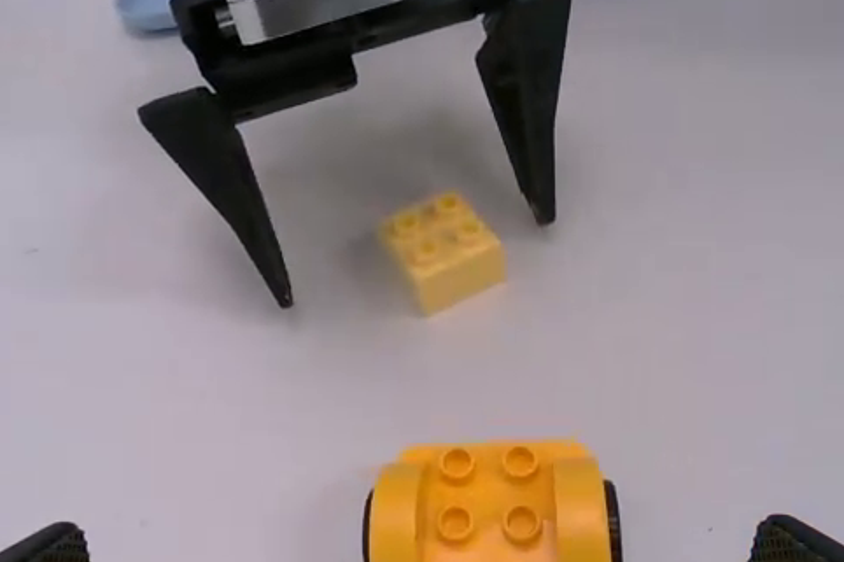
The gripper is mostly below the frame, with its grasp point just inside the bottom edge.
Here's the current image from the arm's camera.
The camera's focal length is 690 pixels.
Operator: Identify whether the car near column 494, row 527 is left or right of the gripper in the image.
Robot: right
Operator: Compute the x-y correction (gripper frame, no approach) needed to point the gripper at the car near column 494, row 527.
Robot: 1.8 cm right; 4.8 cm down
